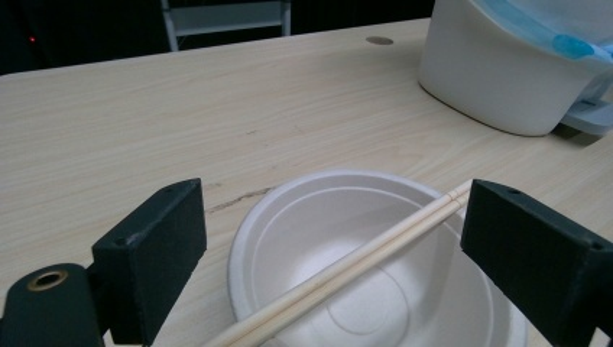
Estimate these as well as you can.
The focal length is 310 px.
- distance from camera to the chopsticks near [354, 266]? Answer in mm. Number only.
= 136
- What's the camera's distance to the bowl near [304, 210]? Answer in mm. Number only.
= 189
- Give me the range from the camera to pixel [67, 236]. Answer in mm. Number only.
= 204
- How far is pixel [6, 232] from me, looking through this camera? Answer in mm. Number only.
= 205
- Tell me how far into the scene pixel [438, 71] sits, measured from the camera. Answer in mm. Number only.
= 368
